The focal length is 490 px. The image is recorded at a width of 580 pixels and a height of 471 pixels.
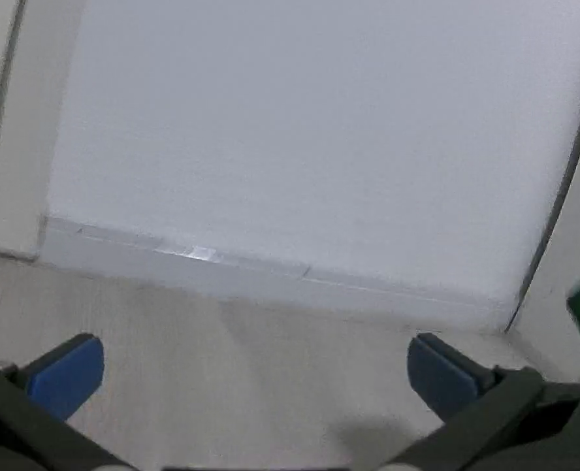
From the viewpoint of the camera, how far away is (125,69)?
511 mm

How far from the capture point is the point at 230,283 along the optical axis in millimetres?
618

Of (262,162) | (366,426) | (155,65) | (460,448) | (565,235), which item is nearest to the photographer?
(460,448)

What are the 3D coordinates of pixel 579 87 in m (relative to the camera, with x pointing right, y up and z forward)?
(0.470, 0.233, 0.672)

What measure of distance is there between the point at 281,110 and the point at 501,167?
34.4 centimetres

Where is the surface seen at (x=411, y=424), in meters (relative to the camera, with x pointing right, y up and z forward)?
(0.123, -0.189, 0.462)

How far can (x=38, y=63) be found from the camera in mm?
472

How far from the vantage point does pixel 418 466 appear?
0.211ft

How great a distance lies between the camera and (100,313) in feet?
1.609

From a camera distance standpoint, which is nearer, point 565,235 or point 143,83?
point 143,83

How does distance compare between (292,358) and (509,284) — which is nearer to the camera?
(292,358)

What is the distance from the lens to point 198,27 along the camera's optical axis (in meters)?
0.515

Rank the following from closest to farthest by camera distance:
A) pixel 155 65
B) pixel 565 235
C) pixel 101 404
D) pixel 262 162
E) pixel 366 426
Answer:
1. pixel 101 404
2. pixel 366 426
3. pixel 155 65
4. pixel 262 162
5. pixel 565 235

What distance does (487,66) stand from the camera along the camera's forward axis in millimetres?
620

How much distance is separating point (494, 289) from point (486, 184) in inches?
7.20

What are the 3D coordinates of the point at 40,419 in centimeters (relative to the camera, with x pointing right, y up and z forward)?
(-4.2, -3.2, 7.2)

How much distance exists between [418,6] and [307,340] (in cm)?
43.7

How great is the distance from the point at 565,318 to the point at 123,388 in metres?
0.632

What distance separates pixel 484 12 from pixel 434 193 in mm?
266

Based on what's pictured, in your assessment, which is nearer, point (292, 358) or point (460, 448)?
point (460, 448)

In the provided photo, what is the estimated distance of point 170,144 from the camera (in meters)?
0.554

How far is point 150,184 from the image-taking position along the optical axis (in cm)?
56.4

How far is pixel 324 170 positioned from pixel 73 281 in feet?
1.092
